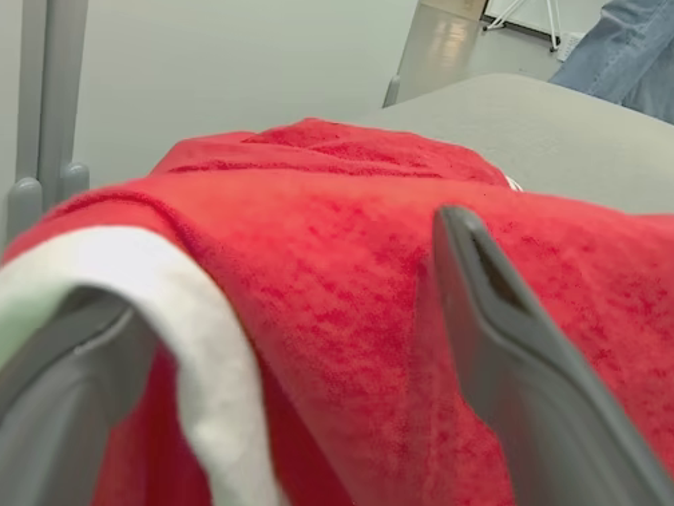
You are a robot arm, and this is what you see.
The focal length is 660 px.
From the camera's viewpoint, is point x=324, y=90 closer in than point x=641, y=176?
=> No.
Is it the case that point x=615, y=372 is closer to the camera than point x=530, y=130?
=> Yes.
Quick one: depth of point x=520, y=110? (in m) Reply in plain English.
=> 0.922 m, roughly.
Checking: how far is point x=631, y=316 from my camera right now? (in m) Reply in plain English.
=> I'd say 0.134 m.
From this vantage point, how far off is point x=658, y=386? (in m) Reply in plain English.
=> 0.134 m from the camera.
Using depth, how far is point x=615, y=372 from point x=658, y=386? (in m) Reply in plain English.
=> About 0.010 m, straight-line.
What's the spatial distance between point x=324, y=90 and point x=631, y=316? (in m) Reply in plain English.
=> 1.120 m
